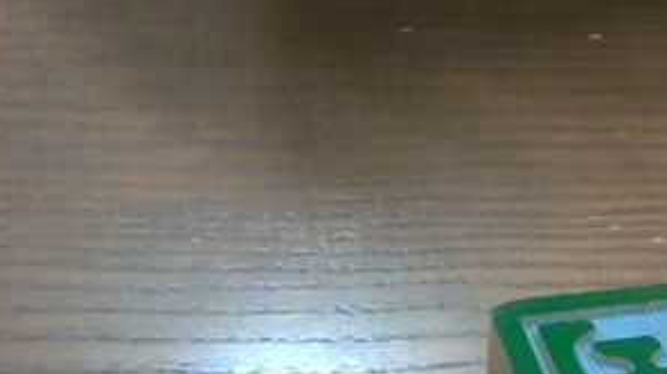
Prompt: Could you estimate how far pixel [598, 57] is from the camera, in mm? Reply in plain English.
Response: The z-distance from the camera to pixel [598, 57] is 184 millimeters.

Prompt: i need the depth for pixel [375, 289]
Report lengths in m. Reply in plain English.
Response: Relative to the camera, pixel [375, 289] sits at a depth of 0.189 meters.

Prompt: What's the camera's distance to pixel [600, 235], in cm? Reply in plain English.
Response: The camera sees pixel [600, 235] at a depth of 18.8 centimeters.

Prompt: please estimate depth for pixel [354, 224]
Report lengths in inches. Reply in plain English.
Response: Pixel [354, 224] lies at roughly 7.4 inches from the camera.

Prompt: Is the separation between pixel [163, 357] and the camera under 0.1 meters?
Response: no

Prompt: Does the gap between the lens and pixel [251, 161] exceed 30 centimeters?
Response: no

